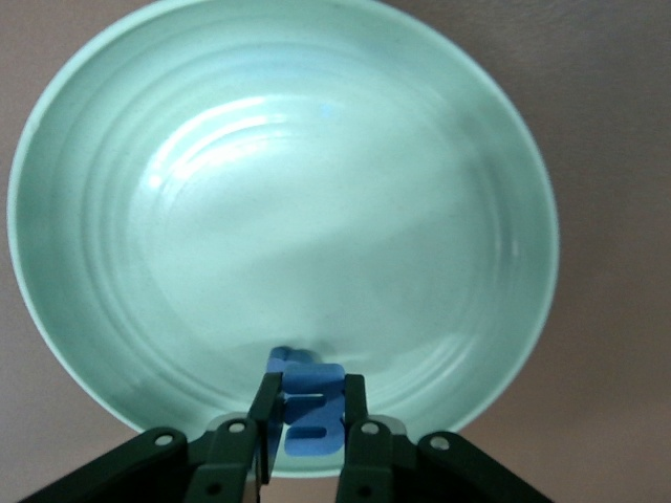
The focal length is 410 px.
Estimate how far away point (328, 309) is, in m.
0.18
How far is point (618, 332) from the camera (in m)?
0.19
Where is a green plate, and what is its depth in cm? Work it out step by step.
Position in the image: (127, 157)
Edge pixels: (7, 220), (557, 220)
Apparent span = 557 − 7 = 550 px
Actual span ≈ 18.9 cm
Depth = focal length × actual span ÷ apparent span = 410 × 18.9 ÷ 550 = 14.1 cm
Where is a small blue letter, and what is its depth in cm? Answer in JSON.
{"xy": [311, 402], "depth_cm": 15.1}
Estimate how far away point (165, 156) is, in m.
0.15
